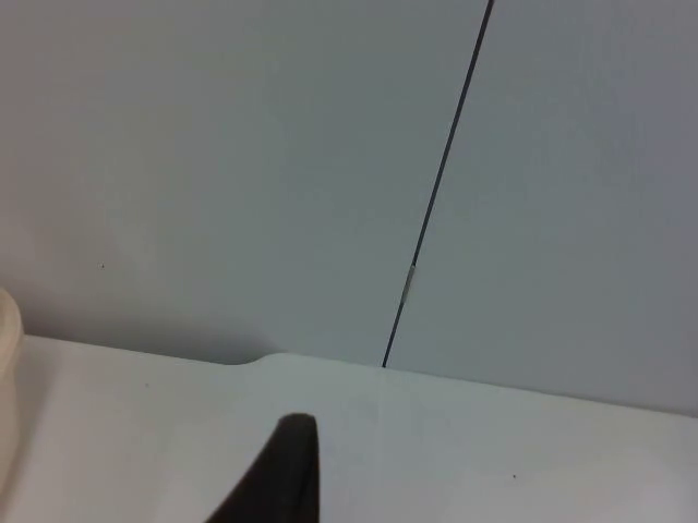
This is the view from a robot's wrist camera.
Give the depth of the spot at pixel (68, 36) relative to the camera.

46.1 centimetres

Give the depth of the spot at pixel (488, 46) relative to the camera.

44.3 centimetres

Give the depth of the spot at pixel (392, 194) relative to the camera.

52.9 centimetres

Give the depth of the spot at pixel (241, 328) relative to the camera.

65.2 centimetres

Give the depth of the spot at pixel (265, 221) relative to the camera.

55.9 centimetres

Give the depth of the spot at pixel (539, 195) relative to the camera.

52.2 centimetres

